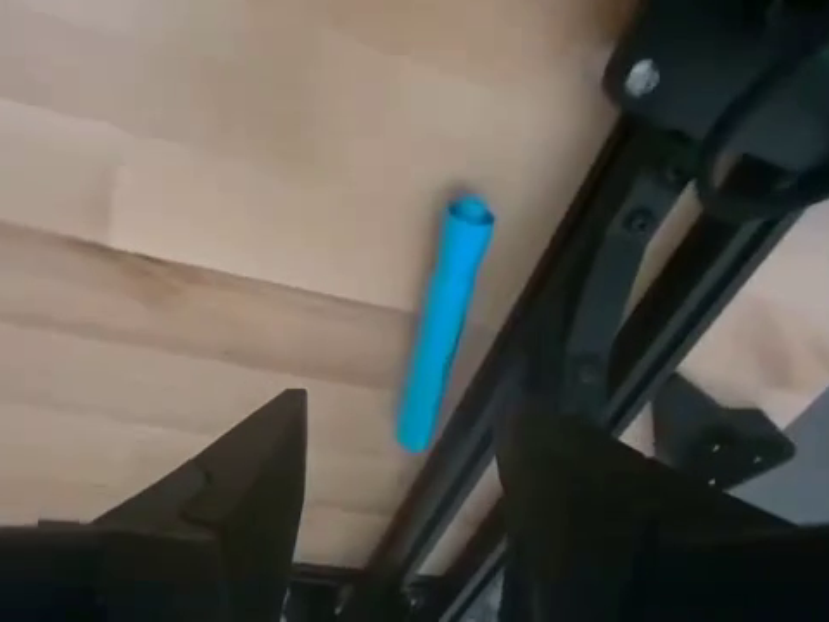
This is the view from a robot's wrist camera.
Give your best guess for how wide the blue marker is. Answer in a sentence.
The width of the blue marker is 2cm.
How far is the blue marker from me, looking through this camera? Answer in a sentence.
The estimated depth of the blue marker from the camera is 23cm.
